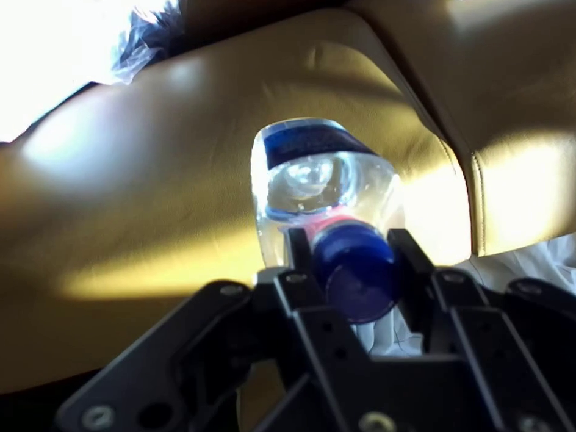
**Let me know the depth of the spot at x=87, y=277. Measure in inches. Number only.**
18.3

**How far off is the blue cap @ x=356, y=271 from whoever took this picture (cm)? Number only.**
14.8

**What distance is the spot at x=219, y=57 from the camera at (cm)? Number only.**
62.8

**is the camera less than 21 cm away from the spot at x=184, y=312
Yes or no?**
yes

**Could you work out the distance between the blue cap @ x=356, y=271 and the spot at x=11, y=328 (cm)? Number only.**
48.2

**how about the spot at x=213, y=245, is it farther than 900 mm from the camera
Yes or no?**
no

